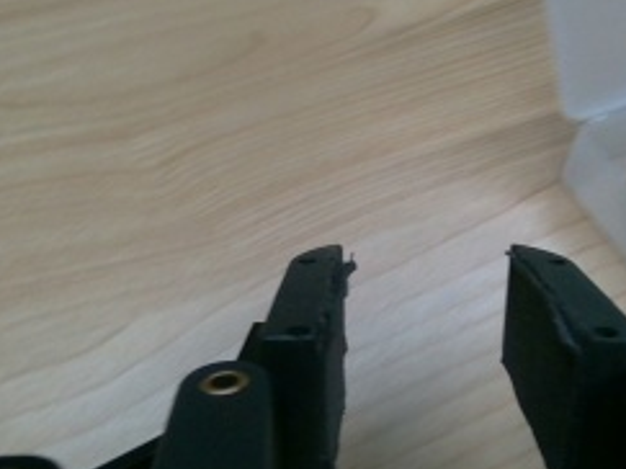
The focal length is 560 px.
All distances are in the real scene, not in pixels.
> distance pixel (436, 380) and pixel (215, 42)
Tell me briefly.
Roughly 13.9 centimetres in a straight line.
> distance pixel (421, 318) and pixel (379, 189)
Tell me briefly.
Roughly 4.2 centimetres in a straight line.
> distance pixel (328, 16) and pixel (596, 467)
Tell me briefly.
Roughly 17.9 centimetres in a straight line.
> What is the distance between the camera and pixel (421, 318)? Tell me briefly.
I'd say 13.9 centimetres.
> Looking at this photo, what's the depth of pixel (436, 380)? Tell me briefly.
It's roughly 13.0 centimetres from the lens.
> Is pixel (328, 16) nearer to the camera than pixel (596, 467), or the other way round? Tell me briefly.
Pixel (596, 467), it seems.
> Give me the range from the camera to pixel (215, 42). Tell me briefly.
Close to 20.2 centimetres.
